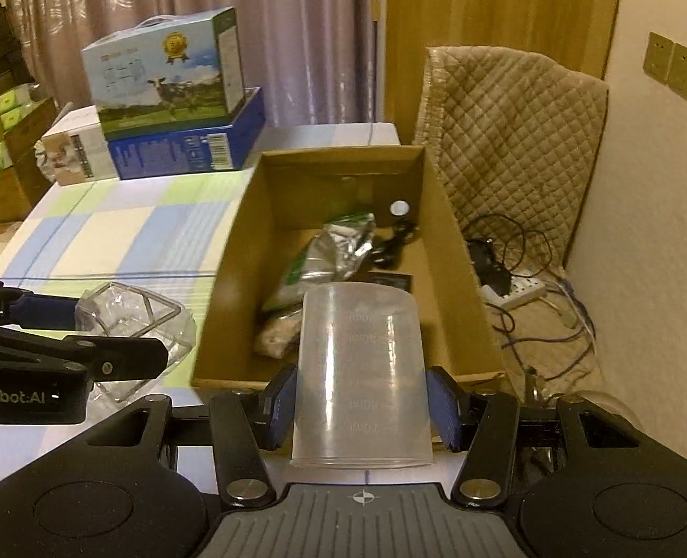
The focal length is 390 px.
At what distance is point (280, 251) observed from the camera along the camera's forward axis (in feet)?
1.741

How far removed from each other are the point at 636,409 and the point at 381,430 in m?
0.765

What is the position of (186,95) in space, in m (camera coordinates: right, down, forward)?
(-0.272, -0.313, 0.593)

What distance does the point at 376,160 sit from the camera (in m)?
0.482

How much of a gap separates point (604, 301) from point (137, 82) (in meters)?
1.035

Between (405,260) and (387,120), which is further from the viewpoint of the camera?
(387,120)

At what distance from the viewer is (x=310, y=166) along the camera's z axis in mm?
489

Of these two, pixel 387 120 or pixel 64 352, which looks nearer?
pixel 64 352

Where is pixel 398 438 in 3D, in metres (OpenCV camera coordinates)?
(0.017, 0.050, 0.116)

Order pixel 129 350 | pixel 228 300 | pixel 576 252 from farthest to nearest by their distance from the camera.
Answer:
pixel 576 252 → pixel 228 300 → pixel 129 350

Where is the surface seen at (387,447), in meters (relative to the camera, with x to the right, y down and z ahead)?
(0.013, 0.052, 0.114)

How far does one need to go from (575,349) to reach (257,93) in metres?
0.880

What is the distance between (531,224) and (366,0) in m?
1.057

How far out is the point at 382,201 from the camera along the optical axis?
1.729 feet

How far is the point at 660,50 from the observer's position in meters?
0.455

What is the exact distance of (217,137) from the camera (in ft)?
2.127

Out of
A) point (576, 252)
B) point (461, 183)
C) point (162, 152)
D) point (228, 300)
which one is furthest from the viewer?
point (576, 252)

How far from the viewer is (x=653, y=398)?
546mm

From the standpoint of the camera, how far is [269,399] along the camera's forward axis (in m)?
0.105

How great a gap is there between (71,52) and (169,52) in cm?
149.1

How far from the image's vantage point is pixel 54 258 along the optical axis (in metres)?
0.557

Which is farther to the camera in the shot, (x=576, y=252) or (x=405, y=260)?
(x=576, y=252)

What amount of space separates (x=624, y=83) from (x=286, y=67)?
1281mm
